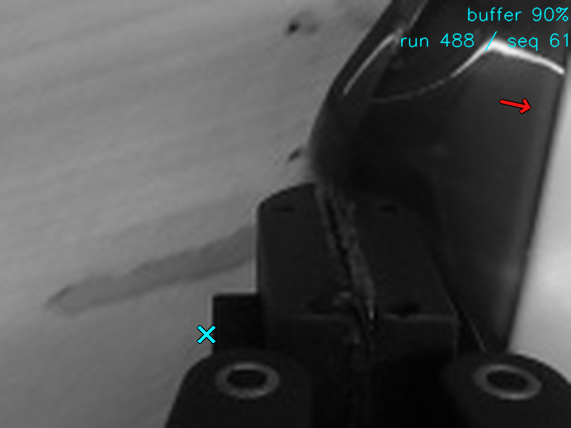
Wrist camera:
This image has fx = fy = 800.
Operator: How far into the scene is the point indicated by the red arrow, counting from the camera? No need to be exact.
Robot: 11 cm
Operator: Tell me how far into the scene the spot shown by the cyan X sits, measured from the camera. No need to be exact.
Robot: 12 cm
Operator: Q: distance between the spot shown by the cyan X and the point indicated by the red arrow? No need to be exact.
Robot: 6 cm
